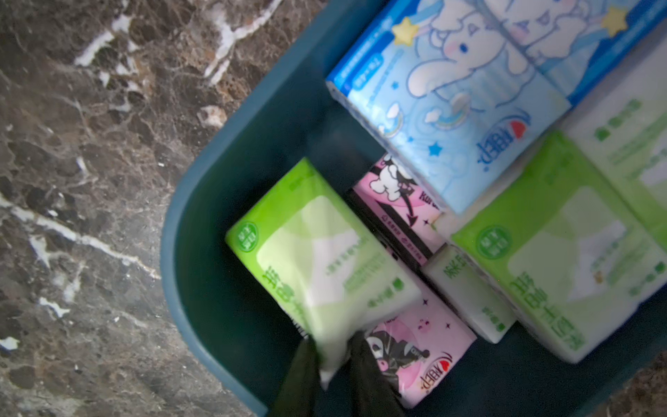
What planar move lines the claw up with the blue cartoon pack located at <438, 86>, no forward motion?
Answer: right: 1.5 in; up: 3.5 in
What is the two-direction offset between the gripper axis and the pink pack located at <387, 190>?
Answer: right: 1.1 in; up: 1.8 in
How far does the arm still need to advance before the fingertips are even with the pink pack located at <387, 190>?
Answer: 1.8 in
